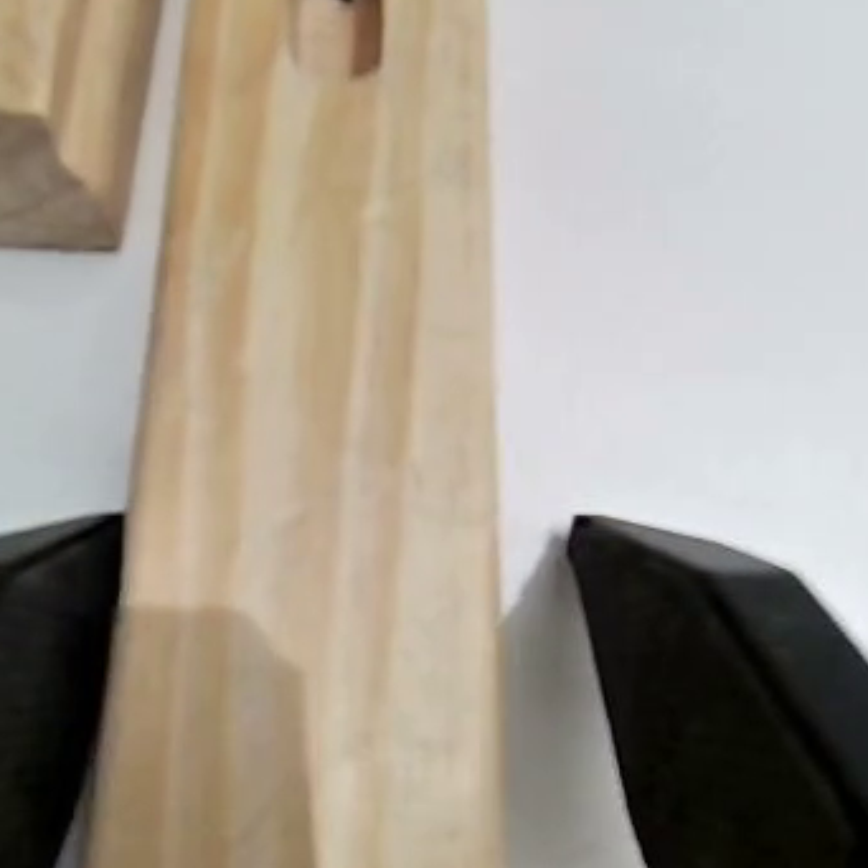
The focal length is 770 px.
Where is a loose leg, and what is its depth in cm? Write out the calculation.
Pixel: (313, 376)
Opposite edges: (133, 474), (496, 474)
Size in the image = 496 − 133 = 363 px
True size ≈ 3.7 cm
Distance from the camera = focal length × true size ÷ size in the image = 770 × 3.7 ÷ 363 = 7.8 cm
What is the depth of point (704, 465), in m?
0.099
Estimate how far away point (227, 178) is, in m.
0.087
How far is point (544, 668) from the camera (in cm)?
9.5
